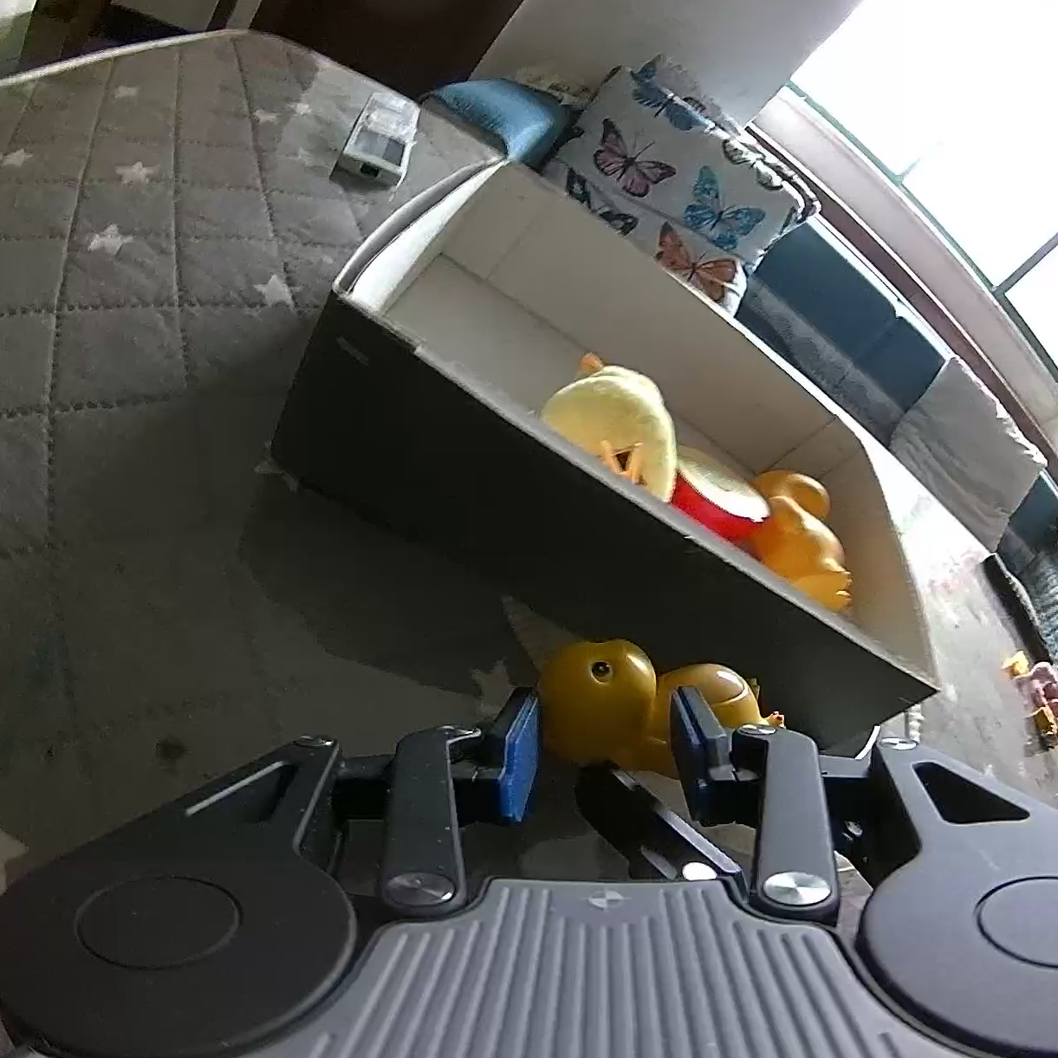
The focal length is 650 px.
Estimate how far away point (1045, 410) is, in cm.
251.1
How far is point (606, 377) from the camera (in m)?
0.243
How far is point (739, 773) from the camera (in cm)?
10.8
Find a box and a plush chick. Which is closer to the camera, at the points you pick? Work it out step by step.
Box: at (471, 305), depth ≈ 30.7 cm
Plush chick: at (611, 410), depth ≈ 23.4 cm
Depths: 23.4 < 30.7
Answer: plush chick
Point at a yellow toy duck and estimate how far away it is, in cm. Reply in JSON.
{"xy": [606, 707], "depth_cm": 16.3}
